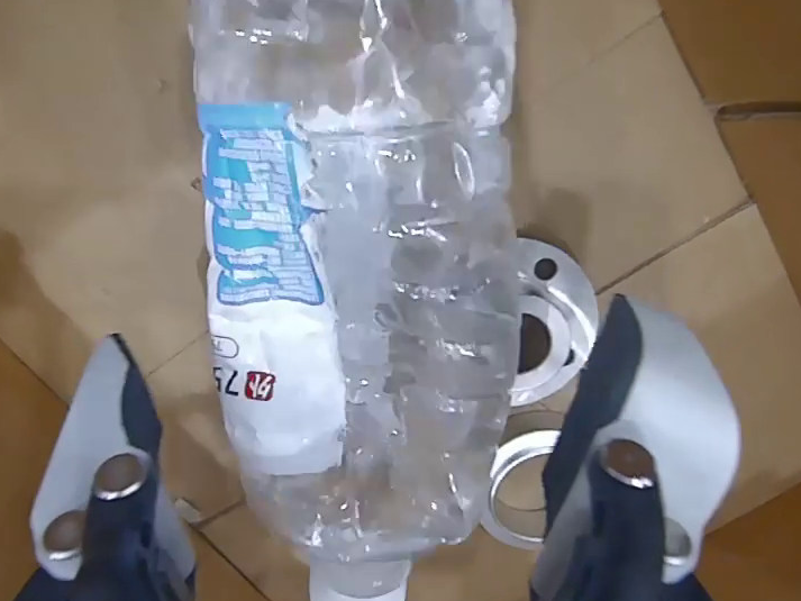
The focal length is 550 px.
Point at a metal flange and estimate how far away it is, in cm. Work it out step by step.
Pixel: (552, 319)
Opposite edges: (554, 393), (558, 247)
Size in the image = sqrt((558 - 554)^2 + (393 - 247)^2) = 146 px
Physical size: about 4.8 cm
Depth = focal length * physical size / size in the image = 550 * 4.8 / 146 = 18.1 cm
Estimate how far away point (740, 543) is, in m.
0.203
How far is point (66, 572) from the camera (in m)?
0.072
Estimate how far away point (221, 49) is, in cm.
11.7
